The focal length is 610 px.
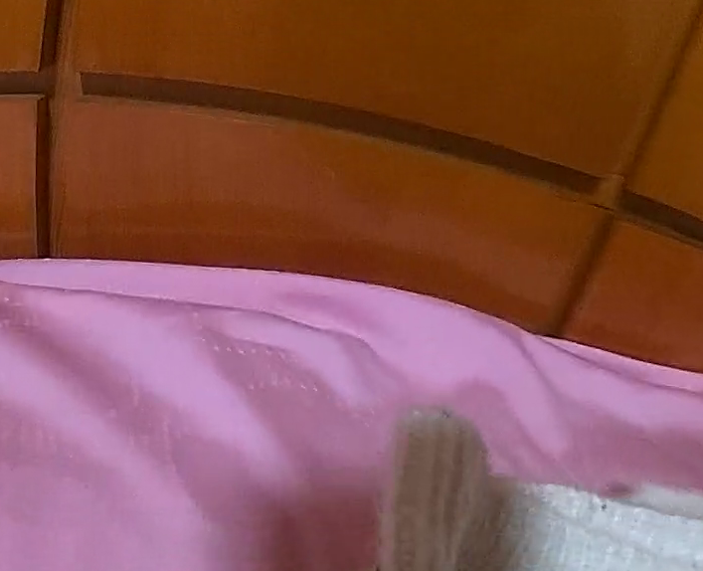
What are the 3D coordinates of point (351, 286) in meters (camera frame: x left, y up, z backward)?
(0.000, -0.001, -0.399)

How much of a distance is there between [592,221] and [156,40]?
0.31 meters

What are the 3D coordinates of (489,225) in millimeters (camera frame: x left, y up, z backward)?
(-94, 44, -414)

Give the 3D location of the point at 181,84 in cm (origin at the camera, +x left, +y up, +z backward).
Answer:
(10.7, 13.1, -36.3)

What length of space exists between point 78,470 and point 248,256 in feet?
0.67

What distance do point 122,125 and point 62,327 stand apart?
136 mm

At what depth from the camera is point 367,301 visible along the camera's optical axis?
15.58 inches

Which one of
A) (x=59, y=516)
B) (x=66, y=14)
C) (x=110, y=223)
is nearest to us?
(x=59, y=516)

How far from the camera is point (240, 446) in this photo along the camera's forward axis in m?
0.28

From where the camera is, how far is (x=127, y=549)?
223mm

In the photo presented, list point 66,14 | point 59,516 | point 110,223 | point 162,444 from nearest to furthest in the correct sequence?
point 59,516, point 162,444, point 66,14, point 110,223

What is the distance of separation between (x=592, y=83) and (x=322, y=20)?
0.563ft

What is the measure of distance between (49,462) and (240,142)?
0.23 m

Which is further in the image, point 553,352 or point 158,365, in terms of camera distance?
point 553,352

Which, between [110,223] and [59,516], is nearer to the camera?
[59,516]

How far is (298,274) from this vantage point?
0.43 metres

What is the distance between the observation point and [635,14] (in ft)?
1.10

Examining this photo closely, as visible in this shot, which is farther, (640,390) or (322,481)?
(640,390)

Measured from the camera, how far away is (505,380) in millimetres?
382

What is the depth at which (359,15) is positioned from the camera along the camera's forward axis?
344mm

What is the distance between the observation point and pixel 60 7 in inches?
12.95

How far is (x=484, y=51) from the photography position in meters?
0.35

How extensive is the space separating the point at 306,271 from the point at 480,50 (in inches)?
7.49
